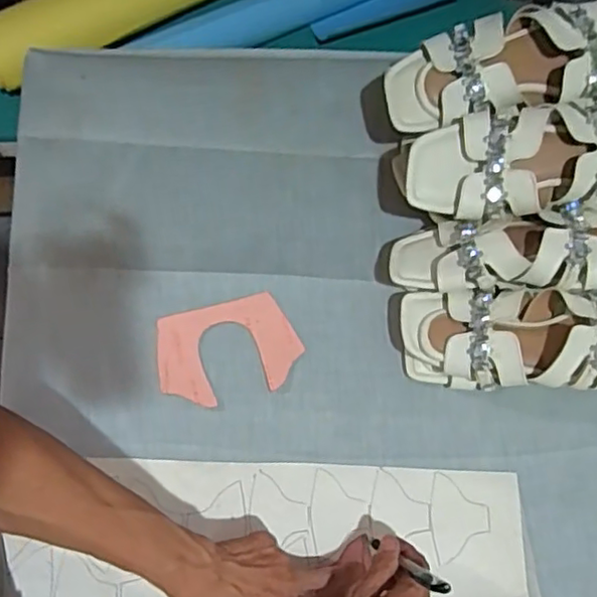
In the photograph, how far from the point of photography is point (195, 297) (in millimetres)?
689

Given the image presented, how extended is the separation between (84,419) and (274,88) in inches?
16.97

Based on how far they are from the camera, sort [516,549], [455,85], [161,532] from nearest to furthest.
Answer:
[161,532]
[516,549]
[455,85]

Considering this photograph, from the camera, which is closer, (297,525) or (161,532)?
(161,532)

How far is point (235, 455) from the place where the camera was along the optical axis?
0.63 metres

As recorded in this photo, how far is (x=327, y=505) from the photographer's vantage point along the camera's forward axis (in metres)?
0.61

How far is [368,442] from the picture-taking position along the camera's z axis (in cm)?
64.0

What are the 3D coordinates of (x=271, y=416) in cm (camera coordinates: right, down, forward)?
(-2.9, 12.3, 64.7)

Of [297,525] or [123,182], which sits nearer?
[297,525]

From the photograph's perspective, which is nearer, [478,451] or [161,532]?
[161,532]

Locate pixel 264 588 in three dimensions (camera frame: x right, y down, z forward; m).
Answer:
(-0.029, 0.243, 0.499)

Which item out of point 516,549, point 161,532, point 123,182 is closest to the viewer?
point 161,532

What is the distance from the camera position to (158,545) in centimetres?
43.4

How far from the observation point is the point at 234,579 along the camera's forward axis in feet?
1.57

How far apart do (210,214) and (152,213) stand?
0.206 feet

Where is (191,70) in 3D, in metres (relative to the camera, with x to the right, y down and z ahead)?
(-0.121, -0.247, 0.779)

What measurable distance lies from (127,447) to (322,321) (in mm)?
243

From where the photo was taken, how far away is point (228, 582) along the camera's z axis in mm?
476

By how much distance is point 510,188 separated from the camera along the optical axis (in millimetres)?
620

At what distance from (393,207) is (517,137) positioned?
6.05 inches

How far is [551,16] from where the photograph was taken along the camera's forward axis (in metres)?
0.68

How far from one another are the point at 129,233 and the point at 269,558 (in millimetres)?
382

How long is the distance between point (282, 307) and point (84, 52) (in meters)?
0.38
